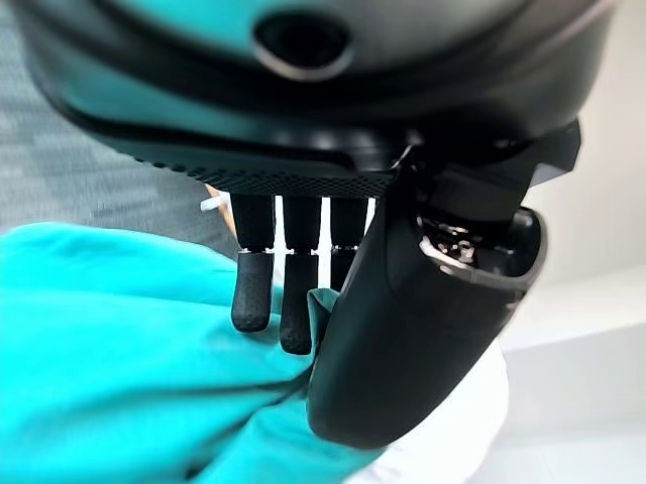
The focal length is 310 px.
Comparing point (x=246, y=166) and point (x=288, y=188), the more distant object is point (x=288, y=188).
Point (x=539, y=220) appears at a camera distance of 3 in.
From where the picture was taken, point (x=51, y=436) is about 4 in away.
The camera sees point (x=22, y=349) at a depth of 5 in.
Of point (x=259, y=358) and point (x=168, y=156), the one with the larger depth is point (x=259, y=358).
